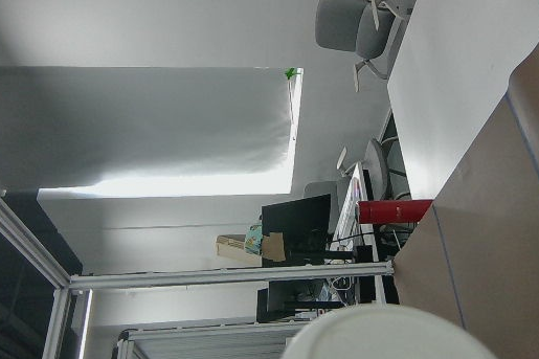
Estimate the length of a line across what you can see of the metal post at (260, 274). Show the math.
Real size: about 89.5 cm
Opposite edges: (70, 283), (392, 268)
Apparent size = sqrt((392 - 70)^2 + (283 - 268)^2) = 322 px
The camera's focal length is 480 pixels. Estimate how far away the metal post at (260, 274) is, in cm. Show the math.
Depth = focal length * real size / apparent size = 480 * 89.5 / 322 = 133.4 cm
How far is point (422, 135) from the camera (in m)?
1.49
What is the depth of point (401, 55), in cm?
167.6
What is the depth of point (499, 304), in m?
0.83
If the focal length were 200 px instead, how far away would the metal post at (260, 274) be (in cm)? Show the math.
Depth = focal length * real size / apparent size = 200 * 89.5 / 322 = 55.6 cm
